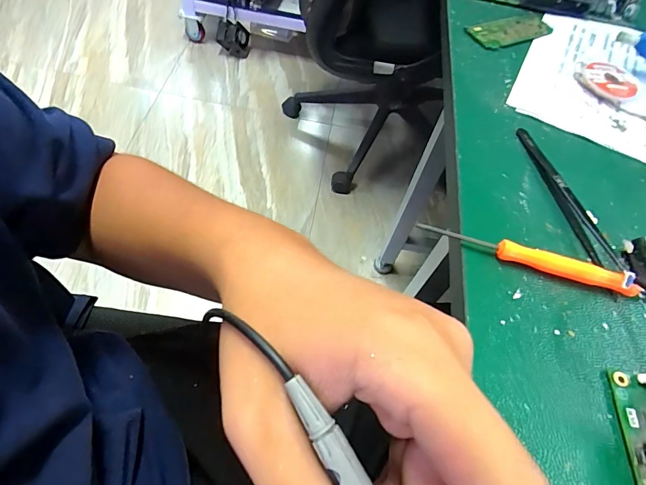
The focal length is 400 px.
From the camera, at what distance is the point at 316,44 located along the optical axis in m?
0.89

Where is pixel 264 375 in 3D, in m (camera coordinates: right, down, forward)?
(-0.018, 0.040, 0.119)

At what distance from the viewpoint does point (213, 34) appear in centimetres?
158.2

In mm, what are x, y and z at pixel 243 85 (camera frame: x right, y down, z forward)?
(-305, -602, 1523)

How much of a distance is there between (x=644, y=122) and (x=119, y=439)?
46.6 centimetres

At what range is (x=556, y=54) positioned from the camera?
363mm

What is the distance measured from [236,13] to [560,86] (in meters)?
1.44

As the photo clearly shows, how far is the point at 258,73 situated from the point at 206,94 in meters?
0.22

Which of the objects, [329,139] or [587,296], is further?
[329,139]

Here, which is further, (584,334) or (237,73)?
(237,73)

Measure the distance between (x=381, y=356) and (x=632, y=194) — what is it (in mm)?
272

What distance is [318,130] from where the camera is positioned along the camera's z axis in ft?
4.71

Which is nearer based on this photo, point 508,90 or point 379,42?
point 508,90

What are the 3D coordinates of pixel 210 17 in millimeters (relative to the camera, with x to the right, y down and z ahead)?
(-432, -860, 1526)

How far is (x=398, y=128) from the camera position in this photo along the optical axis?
1443 mm

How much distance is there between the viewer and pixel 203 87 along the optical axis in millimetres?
1448

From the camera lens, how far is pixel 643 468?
17.5cm

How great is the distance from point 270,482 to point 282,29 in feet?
5.41

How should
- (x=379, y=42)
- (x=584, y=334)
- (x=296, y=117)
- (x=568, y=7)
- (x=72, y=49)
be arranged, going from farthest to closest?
(x=72, y=49), (x=296, y=117), (x=379, y=42), (x=568, y=7), (x=584, y=334)

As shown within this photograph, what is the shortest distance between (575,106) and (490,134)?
9.6 centimetres

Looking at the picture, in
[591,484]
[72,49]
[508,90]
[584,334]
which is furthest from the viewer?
[72,49]

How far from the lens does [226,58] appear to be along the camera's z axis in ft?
5.17

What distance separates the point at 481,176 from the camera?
267 millimetres
